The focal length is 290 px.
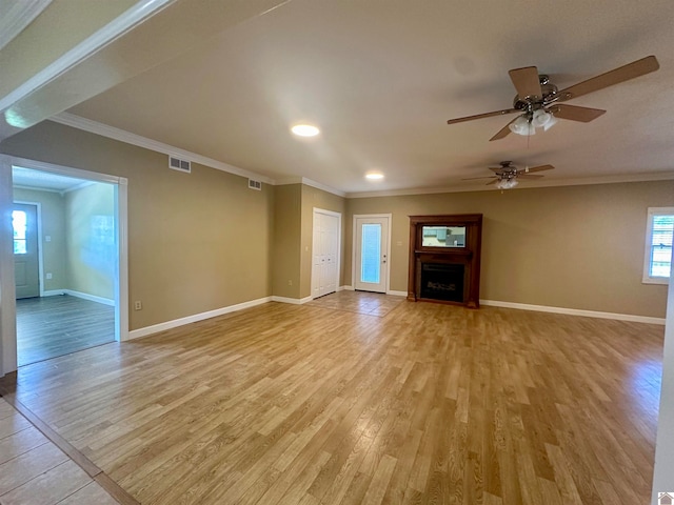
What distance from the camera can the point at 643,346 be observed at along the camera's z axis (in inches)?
152

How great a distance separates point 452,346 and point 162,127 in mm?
4413

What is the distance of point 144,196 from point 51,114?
2.02m

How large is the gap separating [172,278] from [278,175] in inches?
105

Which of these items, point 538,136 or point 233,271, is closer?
point 538,136

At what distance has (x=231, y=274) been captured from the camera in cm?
514

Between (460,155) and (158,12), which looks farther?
(460,155)

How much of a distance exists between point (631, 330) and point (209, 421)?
6110 mm

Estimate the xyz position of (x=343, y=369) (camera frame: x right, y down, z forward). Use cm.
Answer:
(7, 123, 300)

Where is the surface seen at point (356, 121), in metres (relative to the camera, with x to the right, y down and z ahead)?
(0.20, -1.36, 2.98)

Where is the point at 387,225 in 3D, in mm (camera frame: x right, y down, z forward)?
(1252, -672, 7180)

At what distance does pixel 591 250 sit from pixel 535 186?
1.55 metres

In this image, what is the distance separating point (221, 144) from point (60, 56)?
2.43 metres

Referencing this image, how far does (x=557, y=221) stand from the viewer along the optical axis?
5570 millimetres

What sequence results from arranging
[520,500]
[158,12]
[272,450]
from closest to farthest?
1. [158,12]
2. [520,500]
3. [272,450]

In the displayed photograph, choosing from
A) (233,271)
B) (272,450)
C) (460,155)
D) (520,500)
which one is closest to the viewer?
(520,500)

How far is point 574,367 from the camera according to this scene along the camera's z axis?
3.17m

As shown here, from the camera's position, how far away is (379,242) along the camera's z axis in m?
7.33

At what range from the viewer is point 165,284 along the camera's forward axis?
407 cm

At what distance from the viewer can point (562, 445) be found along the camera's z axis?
194cm

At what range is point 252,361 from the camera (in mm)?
3158

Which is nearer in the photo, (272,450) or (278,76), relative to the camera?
(272,450)

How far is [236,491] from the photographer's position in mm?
1535
